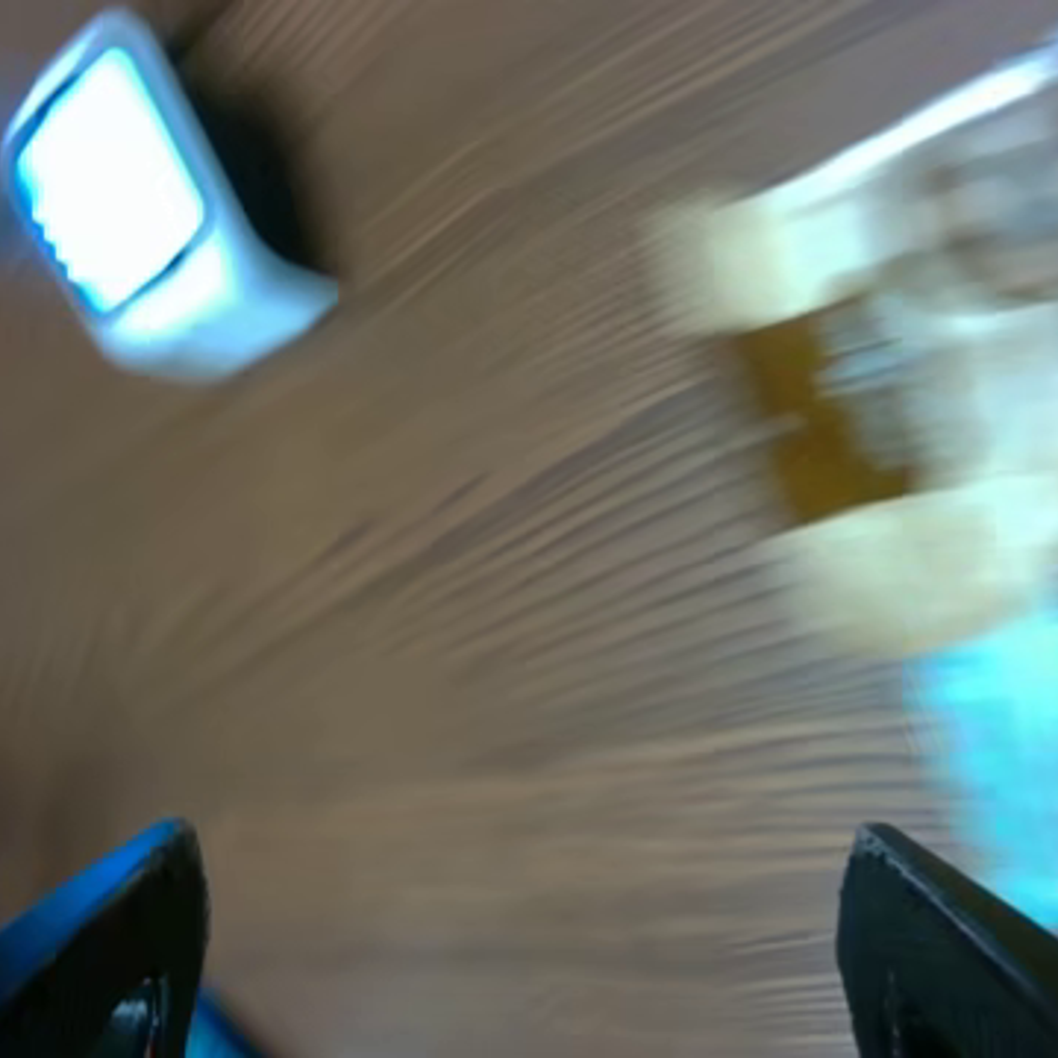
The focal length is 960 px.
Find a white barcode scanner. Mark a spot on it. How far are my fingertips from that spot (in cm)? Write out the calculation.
Where the fingertips would meet: at (515, 875), depth ≈ 9.5 cm
White barcode scanner: at (145, 216), depth ≈ 39.0 cm
Forward = object depth - fingertip depth = 39.0 - 9.5 = 29.5 cm
Right of the fingertips ≈ -15.3 cm
Down from the fingertips ≈ -16.2 cm
Distance = √(forward² + right² + down²) = √(29.5² + (-15.3)² + (-16.2)²) = 37.0 cm
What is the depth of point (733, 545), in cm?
33.2
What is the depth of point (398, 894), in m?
0.445
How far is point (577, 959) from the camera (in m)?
0.389
